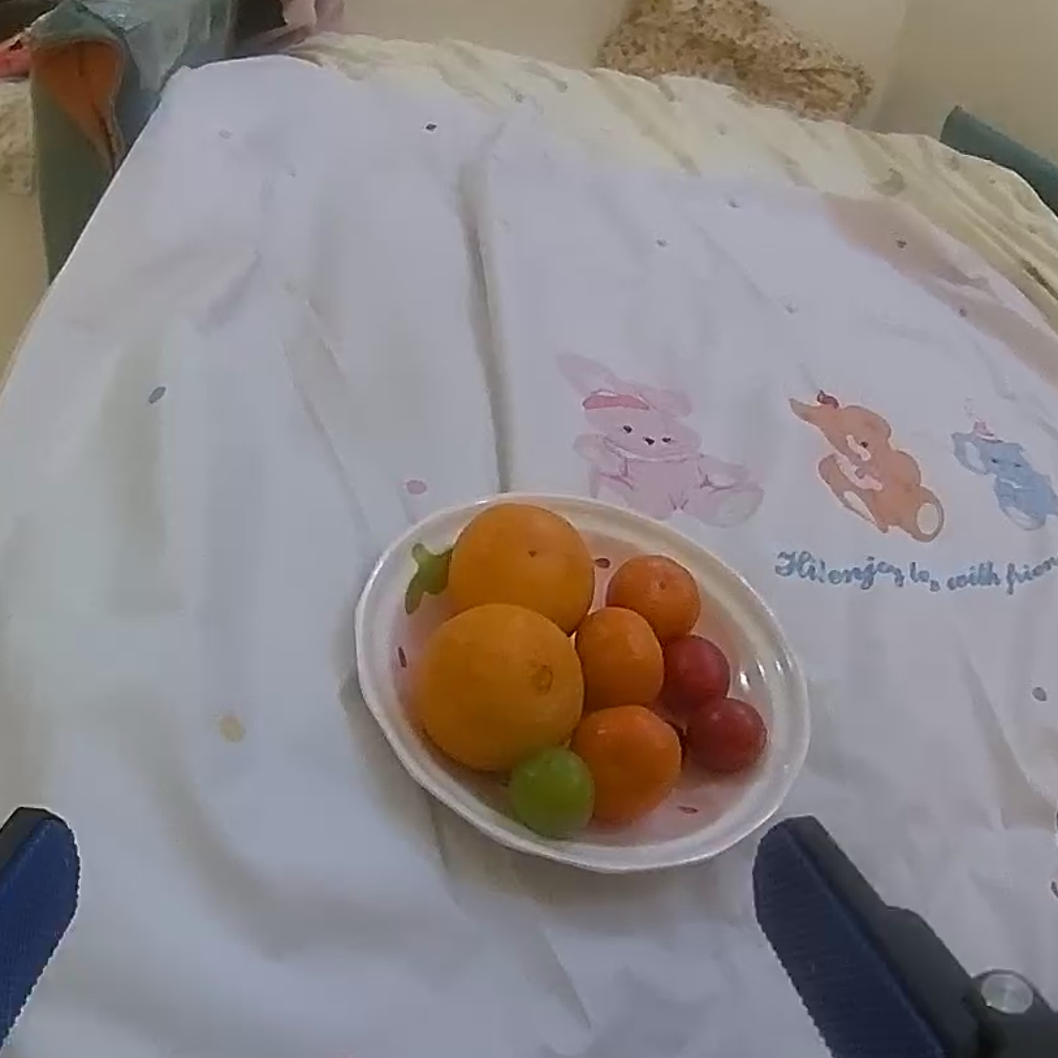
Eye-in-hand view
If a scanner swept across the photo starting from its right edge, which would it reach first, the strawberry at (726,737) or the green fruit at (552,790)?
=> the strawberry
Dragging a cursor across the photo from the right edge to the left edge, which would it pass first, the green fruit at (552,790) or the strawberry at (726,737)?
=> the strawberry
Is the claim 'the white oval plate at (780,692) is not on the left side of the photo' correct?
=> yes
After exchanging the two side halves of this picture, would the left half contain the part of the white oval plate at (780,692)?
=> yes
